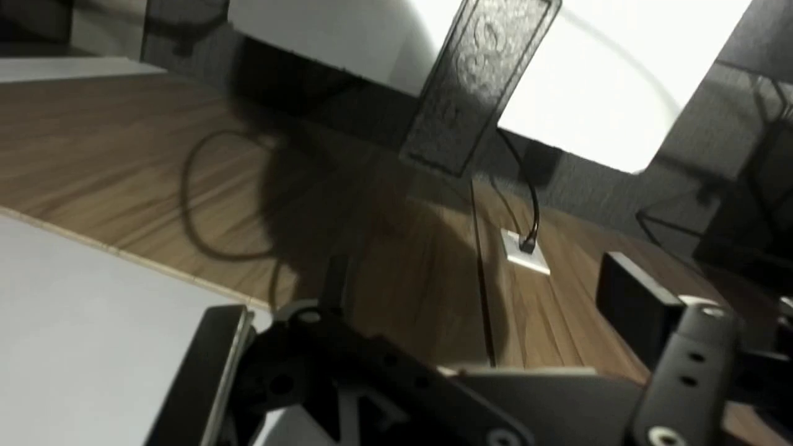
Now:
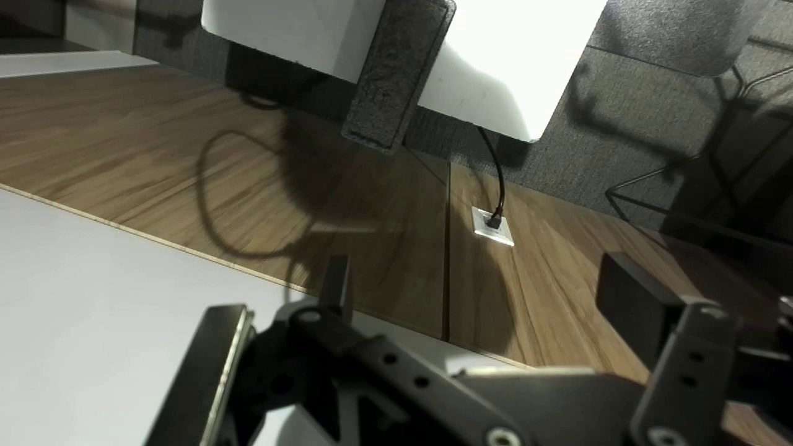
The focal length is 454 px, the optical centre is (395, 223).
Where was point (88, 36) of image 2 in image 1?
[94, 42]
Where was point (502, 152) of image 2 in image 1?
[529, 170]
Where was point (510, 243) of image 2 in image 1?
[546, 270]
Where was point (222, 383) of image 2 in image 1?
on the gripper
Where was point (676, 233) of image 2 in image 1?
[710, 259]
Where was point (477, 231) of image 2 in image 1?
[510, 257]
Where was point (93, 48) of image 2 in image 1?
[98, 54]
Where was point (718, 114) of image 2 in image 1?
[759, 136]
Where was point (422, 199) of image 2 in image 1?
[448, 220]
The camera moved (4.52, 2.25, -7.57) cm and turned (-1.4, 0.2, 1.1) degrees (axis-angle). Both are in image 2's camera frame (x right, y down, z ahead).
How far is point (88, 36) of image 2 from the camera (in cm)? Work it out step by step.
Same point in image 1: (94, 42)
Lens distortion: small
Corrected for the turn = (94, 42) rotated by (1.4, -0.2, -1.1) degrees = (85, 34)
Shift in x = 85 - 88 = -3 px, too small to triangulate
Depth by eye ≈ 141.0 cm
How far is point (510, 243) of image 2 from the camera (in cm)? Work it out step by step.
Same point in image 1: (546, 270)
Lens distortion: small
Corrected for the turn = (546, 270) rotated by (1.4, -0.2, -1.1) degrees = (545, 256)
Shift in x = 545 - 510 = 35 px
Pixels from centre = 545 - 395 = 150 px
Depth = (focal length · move right - pixels from centre · move ahead) / shift = (454 · 4.52 - 150 · (-7.57)) / 35 = (2052.08 - (-1135.5)) / 35 = 3187.58 / 35 = 91.1 cm
